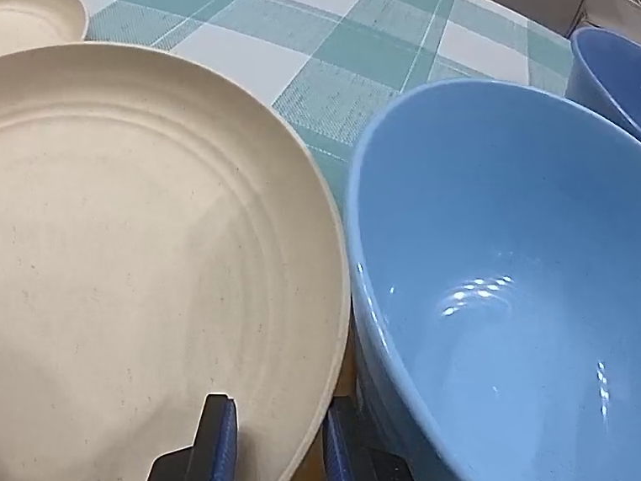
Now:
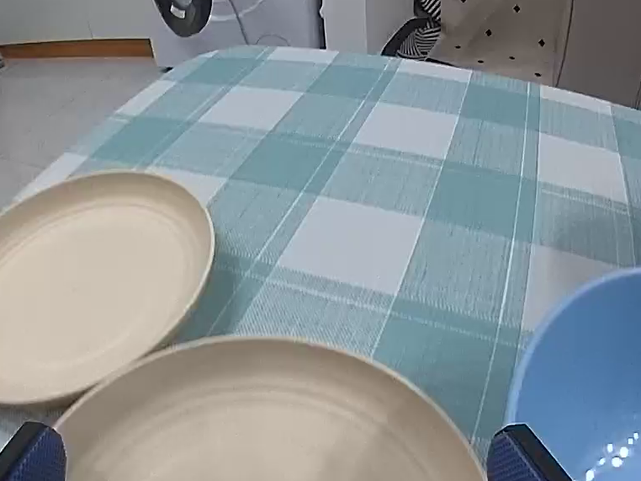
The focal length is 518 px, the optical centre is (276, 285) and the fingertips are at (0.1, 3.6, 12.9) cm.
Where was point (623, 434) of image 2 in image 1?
[494, 270]
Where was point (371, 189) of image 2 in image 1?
[262, 26]
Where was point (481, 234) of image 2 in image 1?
[368, 81]
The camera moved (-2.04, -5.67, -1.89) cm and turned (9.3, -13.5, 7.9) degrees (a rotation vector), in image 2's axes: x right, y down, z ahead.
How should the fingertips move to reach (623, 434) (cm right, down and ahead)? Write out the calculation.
Match in image 1: (494, 270)
Lens distortion: too large to triangulate
Depth by eye ≈ 18.6 cm
Right of the camera ≈ 15.6 cm
Down from the camera ≈ 6.7 cm
Offset = (right, down, depth) - fingertips = (15.6, 6.7, 18.6) - (0.1, 3.6, 12.9) = (15.5, 3.1, 5.7) cm
Between the fingers? no
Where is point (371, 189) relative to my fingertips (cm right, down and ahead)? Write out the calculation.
Match in image 1: (262, 26)
Lens distortion: too large to triangulate
Depth by eye ≈ 35.9 cm
Right of the camera ≈ 6.8 cm
Down from the camera ≈ -6.8 cm
Offset = (right, down, depth) - fingertips = (6.8, -6.8, 35.9) - (0.1, 3.6, 12.9) = (6.7, -10.4, 23.0) cm
Between the fingers? no
